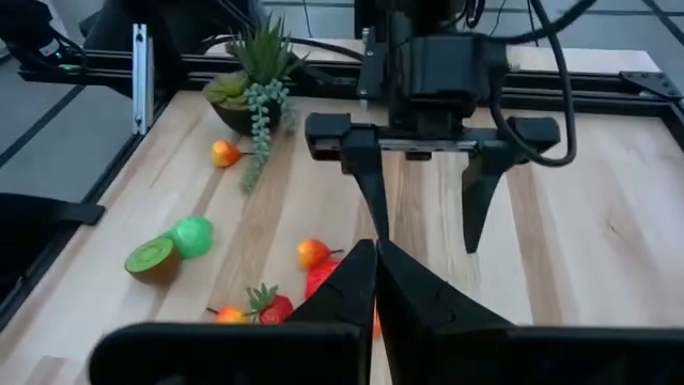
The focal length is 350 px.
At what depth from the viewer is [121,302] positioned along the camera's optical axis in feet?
1.126

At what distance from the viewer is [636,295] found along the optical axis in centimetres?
32.9

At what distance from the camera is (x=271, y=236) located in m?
0.385

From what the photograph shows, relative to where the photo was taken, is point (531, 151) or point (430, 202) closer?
point (531, 151)

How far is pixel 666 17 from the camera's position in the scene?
2.590 meters

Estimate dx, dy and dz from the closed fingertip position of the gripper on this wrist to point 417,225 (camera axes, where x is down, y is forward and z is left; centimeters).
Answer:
(1.7, 28.0, -7.4)

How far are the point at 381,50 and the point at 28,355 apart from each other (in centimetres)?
58.2

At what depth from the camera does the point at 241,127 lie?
0.470 meters

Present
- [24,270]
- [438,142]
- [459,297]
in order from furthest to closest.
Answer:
[24,270], [438,142], [459,297]

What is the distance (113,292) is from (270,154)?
0.775ft

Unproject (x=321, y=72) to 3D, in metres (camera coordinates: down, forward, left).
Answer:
(-0.186, 0.534, 0.033)

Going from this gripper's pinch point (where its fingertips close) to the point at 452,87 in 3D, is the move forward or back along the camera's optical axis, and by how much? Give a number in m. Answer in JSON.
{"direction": "forward", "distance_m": 0.096}

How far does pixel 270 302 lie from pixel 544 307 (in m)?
0.256

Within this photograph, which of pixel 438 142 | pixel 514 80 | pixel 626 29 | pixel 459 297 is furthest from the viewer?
pixel 626 29

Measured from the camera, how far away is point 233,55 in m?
0.448

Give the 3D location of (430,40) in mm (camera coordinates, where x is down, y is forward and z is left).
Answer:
(-89, 202, -51)

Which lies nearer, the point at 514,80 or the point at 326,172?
the point at 326,172

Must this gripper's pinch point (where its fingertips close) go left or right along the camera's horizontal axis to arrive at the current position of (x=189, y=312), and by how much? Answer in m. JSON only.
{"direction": "left", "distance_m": 0.158}

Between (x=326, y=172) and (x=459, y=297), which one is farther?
(x=326, y=172)

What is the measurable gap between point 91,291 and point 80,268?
0.115 ft

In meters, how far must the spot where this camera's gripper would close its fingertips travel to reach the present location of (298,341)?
0.076

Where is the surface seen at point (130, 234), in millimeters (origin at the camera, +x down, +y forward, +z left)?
(47, 393, 241)

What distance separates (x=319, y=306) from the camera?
64 millimetres

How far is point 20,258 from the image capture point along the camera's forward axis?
37.3cm

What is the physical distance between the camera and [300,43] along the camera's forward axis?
0.641m

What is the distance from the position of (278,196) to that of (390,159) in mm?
151

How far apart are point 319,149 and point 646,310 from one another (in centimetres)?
33.7
